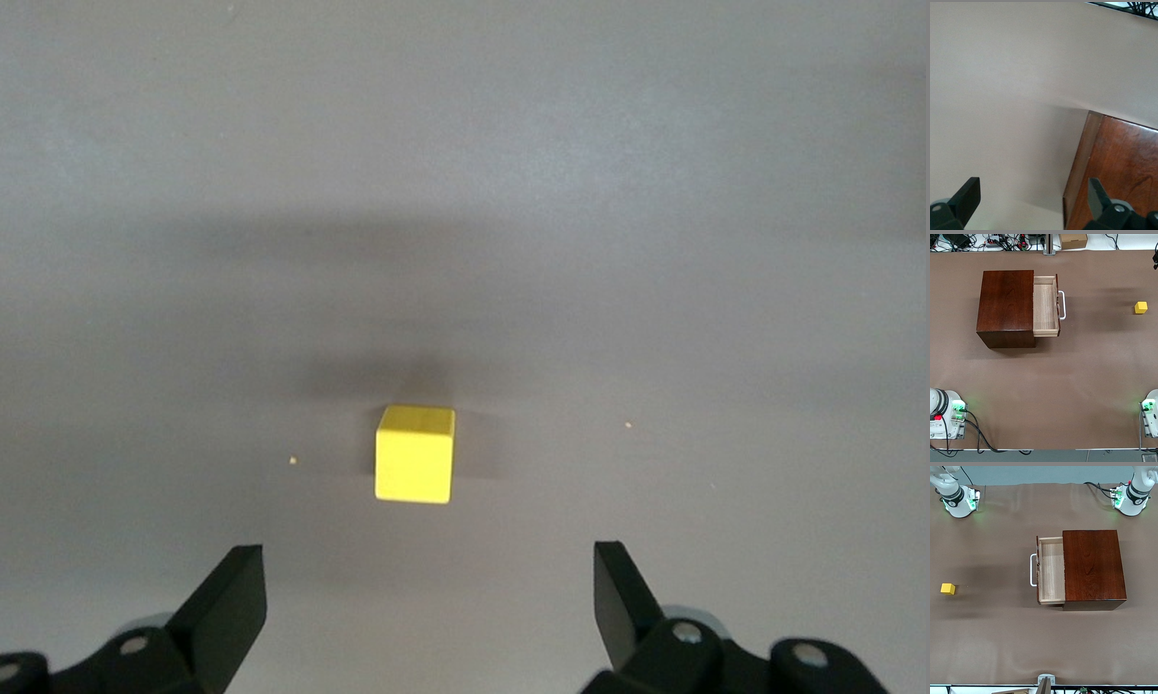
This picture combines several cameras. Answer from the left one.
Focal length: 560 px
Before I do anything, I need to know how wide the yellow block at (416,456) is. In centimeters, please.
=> Roughly 5.2 centimeters
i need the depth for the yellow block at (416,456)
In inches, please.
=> Roughly 14.3 inches
